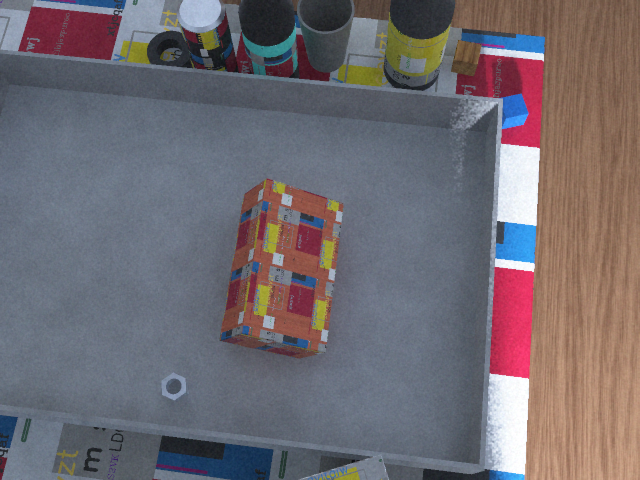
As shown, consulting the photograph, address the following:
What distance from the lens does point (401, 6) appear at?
0.819m

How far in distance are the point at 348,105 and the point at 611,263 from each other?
854 mm

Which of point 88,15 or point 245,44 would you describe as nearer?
point 245,44

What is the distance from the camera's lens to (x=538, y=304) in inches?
59.22

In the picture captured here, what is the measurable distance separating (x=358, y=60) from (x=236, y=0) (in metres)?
0.883

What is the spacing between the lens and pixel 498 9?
5.680 feet

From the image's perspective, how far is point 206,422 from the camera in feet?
2.681

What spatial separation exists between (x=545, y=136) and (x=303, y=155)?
0.870m

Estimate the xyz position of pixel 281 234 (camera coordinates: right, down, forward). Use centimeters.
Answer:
(-4.0, -0.6, 79.5)

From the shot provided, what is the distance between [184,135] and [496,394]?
18.47 inches

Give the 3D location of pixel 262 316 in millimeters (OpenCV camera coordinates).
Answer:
(-57, 76, 763)

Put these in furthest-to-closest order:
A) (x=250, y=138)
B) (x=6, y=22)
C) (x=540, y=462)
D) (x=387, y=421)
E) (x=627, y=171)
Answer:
(x=627, y=171)
(x=540, y=462)
(x=6, y=22)
(x=250, y=138)
(x=387, y=421)

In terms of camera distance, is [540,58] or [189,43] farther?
[540,58]

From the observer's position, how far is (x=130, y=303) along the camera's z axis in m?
0.862

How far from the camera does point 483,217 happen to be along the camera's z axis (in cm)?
87.3

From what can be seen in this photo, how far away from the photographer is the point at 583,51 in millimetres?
1691

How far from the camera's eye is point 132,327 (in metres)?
0.853
